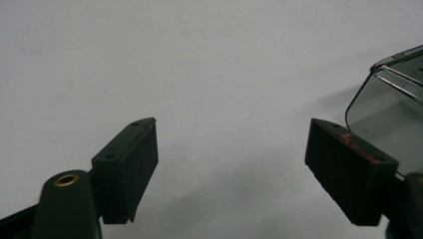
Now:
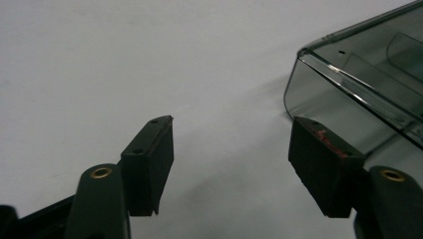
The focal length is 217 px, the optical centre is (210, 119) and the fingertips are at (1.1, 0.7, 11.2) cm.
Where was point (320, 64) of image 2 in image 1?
[401, 80]
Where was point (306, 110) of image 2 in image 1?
[370, 125]
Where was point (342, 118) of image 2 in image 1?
[410, 135]
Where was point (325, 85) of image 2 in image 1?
[402, 100]
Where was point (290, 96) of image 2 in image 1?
[354, 110]
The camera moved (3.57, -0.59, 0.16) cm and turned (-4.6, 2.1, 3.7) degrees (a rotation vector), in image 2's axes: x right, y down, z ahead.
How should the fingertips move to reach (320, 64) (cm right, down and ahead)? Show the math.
Match in image 1: (401, 80)
Lens distortion: small
Without the rotation = (401, 80) rotated by (4.6, -2.1, -3.7) degrees = (387, 51)
Disparity in x = 387 - 320 = 67 px
Pixels from centre = 387 - 210 = 177 px
Depth = (focal length × move right - pixels from centre × move ahead) / disparity = (217 × 3.57 - 177 × 0.16) / 67 = (774.69 - 28.32) / 67 = 746.37 / 67 = 11.1 cm
Right of the camera = (x - centre x) × depth / focal length = (320 - 210) × 11.1 / 217 = 5.6 cm
Down from the camera = (y - centre y) × depth / focal length = (64 - 119) × 11.1 / 217 = -2.8 cm
From the fingertips = (right, down, depth) - fingertips = (5.6, -2.8, 11.1) - (1.1, 0.7, 11.2) = (4.5, -3.5, -0.1) cm
Between the fingers? no
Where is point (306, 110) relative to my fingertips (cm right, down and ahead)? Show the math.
Match in image 1: (370, 125)
Lens distortion: small
Without the rotation = (370, 125) rotated by (4.6, -2.1, -3.7) degrees = (358, 98)
Disparity in x = 358 - 306 = 52 px
Pixels from centre = 358 - 210 = 148 px
Depth = (focal length × move right - pixels from centre × move ahead) / disparity = (217 × 3.57 - 148 × 0.16) / 52 = (774.69 - 23.68) / 52 = 751.01 / 52 = 14.4 cm
Right of the camera = (x - centre x) × depth / focal length = (306 - 210) × 14.4 / 217 = 6.4 cm
Down from the camera = (y - centre y) × depth / focal length = (110 - 119) × 14.4 / 217 = -0.6 cm
From the fingertips = (right, down, depth) - fingertips = (6.4, -0.6, 14.4) - (1.1, 0.7, 11.2) = (5.3, -1.3, 3.2) cm
Between the fingers? no
